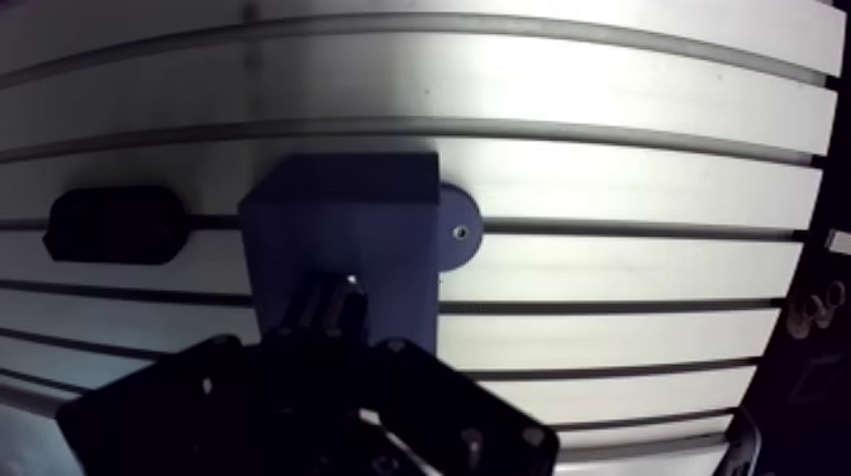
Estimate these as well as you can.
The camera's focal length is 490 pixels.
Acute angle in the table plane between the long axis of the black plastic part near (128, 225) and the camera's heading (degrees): 88
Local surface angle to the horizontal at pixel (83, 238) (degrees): 8
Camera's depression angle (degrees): 65
